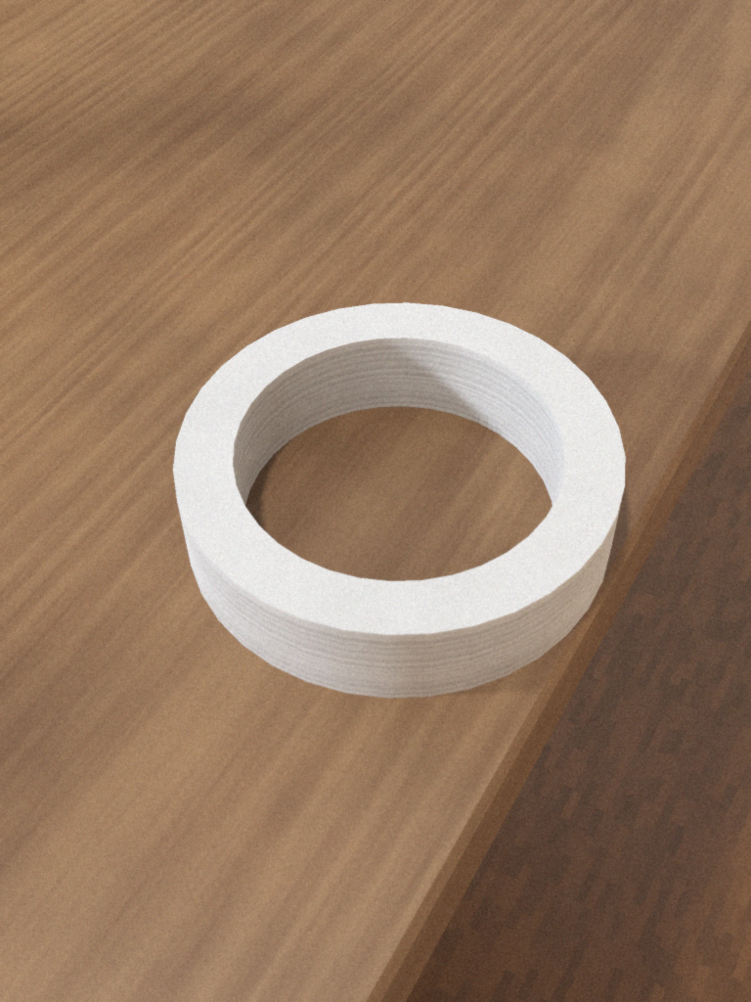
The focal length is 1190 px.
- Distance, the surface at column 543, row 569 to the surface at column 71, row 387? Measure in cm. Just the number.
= 14
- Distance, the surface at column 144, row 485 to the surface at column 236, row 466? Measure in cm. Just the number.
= 3
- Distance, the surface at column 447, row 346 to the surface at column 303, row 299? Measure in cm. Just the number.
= 6
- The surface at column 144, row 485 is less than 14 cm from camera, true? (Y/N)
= N
